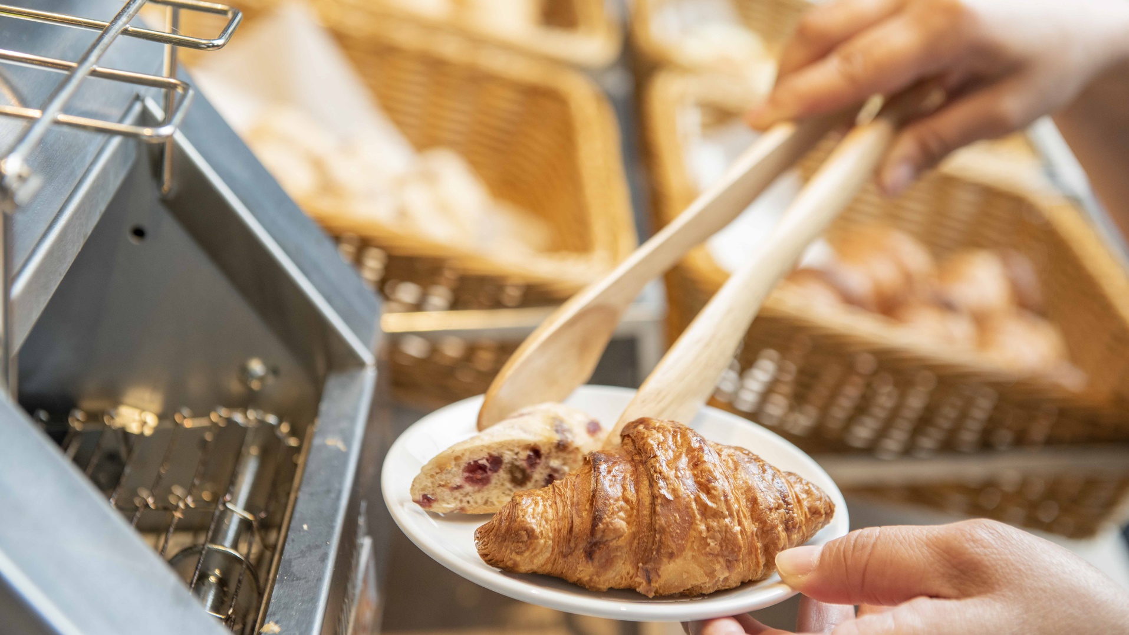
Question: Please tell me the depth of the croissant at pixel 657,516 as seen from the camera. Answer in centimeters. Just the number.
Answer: 44.2

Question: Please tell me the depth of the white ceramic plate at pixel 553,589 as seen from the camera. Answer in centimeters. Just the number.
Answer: 43.9

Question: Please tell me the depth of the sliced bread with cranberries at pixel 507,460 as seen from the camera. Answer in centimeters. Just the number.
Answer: 47.5

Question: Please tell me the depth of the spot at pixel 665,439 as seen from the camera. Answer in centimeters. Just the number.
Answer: 46.1

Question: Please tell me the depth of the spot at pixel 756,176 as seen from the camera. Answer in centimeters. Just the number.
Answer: 64.1

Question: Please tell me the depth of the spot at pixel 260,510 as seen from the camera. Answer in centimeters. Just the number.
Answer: 51.2

